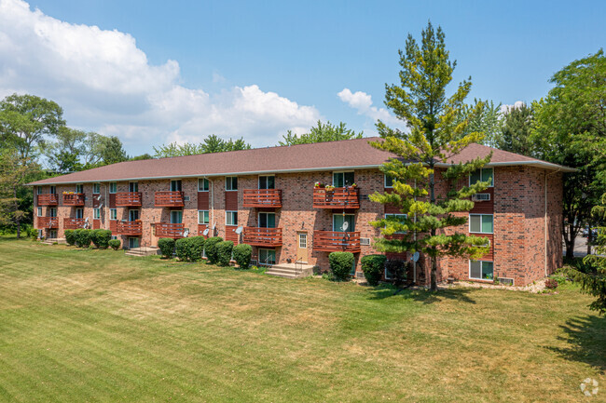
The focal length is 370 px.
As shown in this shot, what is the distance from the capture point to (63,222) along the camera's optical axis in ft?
134

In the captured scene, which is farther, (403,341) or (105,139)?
(105,139)

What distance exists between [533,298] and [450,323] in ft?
19.5

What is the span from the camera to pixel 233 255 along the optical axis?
25.5 m

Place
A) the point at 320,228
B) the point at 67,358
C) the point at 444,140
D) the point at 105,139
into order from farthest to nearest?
the point at 105,139 → the point at 320,228 → the point at 444,140 → the point at 67,358

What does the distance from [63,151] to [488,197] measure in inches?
2679

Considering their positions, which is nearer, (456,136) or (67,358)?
(67,358)

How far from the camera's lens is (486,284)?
789 inches

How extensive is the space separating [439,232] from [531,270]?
5263mm

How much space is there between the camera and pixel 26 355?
39.3ft

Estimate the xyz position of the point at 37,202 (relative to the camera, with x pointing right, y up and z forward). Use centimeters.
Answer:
(-3151, -11, 4425)

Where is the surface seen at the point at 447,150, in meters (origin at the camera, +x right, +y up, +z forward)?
(6.67, 2.36, 17.14)

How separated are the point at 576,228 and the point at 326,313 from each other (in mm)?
23006

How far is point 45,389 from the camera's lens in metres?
9.82

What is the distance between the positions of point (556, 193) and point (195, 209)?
83.0 ft

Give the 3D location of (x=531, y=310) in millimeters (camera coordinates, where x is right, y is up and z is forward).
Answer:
(9429, -4494, 15344)

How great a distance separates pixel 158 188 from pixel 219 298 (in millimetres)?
17017

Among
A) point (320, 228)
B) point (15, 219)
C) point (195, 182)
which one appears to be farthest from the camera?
point (15, 219)

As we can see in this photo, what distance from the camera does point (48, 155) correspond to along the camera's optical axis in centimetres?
6322

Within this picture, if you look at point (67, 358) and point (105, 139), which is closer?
point (67, 358)

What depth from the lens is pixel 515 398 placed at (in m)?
8.83

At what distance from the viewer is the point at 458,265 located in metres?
21.0

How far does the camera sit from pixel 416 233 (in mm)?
18391
